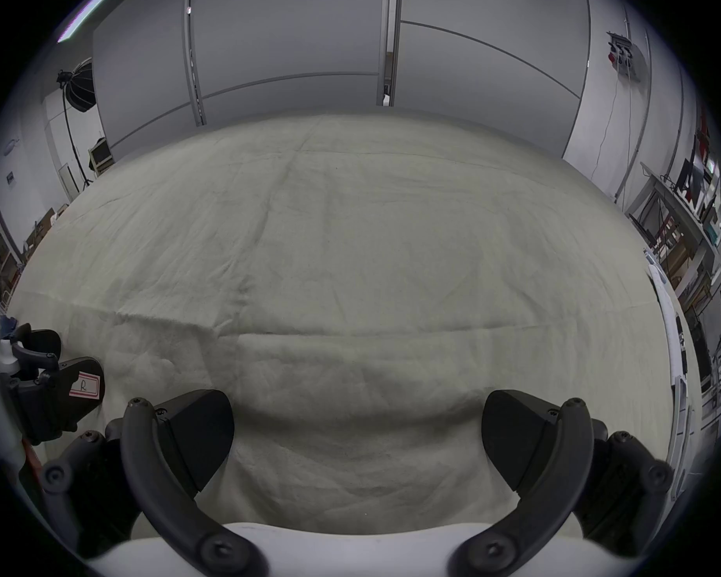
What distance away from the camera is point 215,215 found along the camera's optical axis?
5.55 inches

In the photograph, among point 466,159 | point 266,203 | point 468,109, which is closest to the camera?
point 266,203

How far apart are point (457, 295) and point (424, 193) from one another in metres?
0.097

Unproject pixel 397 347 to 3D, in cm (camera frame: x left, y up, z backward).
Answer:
(-1.6, -2.6, -9.4)

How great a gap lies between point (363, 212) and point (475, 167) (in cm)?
18.4

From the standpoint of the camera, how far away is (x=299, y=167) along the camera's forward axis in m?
0.187

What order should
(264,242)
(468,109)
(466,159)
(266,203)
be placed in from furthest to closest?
(468,109) → (466,159) → (266,203) → (264,242)

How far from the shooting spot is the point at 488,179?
20.4cm

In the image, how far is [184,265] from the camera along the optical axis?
11.3cm

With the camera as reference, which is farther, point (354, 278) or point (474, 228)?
point (474, 228)

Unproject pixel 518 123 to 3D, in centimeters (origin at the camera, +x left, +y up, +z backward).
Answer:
(-88.0, 91.4, -79.9)

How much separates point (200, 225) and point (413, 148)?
0.249 metres

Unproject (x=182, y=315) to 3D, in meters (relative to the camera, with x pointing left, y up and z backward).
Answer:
(0.094, -0.014, -0.092)

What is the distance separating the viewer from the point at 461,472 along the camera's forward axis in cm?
6.2

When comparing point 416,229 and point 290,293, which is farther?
point 416,229

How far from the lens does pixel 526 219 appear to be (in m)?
0.163

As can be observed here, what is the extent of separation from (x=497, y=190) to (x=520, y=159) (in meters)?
0.254

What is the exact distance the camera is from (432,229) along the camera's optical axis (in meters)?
0.140

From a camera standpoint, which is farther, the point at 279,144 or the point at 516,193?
the point at 279,144

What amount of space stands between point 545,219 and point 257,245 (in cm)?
26.1

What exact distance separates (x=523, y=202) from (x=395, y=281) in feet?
0.621

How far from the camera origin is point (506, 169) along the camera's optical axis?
0.793 feet

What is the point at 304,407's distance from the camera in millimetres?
78
